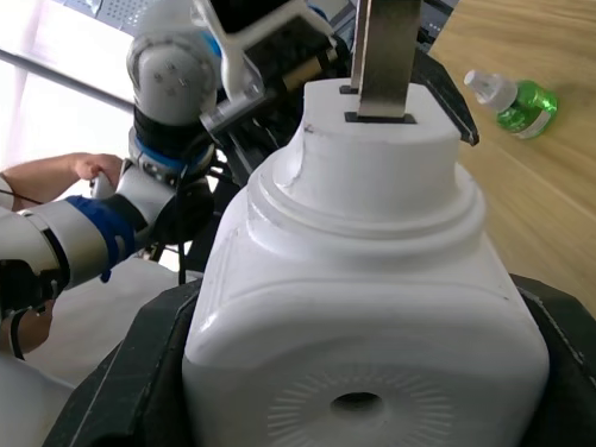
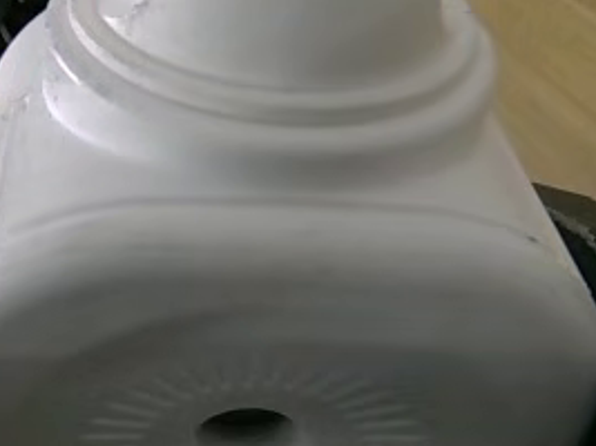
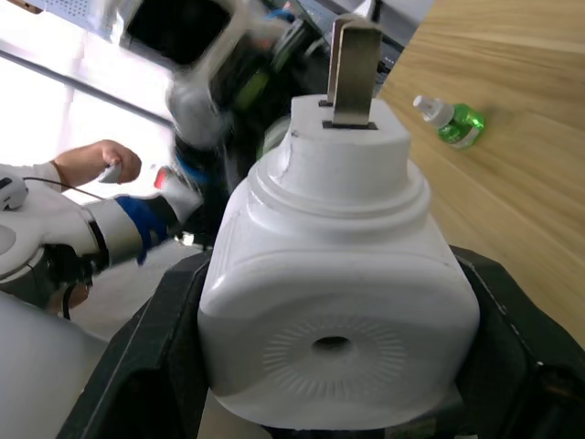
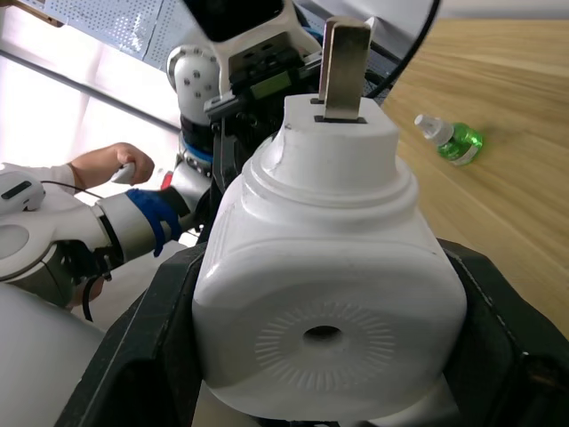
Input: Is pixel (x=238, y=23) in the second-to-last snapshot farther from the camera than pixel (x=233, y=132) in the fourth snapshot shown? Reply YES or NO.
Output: NO
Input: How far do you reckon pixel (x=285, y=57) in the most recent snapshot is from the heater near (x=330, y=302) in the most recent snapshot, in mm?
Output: 147 mm
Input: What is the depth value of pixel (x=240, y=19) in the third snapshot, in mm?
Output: 164 mm
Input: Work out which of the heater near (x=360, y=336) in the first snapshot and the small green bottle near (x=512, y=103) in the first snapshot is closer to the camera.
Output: the heater
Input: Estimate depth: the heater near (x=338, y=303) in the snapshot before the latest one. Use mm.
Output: 64 mm
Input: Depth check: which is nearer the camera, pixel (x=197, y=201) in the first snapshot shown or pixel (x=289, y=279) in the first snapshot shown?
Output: pixel (x=289, y=279) in the first snapshot shown
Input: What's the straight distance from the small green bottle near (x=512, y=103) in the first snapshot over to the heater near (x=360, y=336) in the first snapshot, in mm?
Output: 395 mm
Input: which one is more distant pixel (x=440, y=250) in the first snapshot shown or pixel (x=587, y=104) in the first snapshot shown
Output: pixel (x=587, y=104) in the first snapshot shown
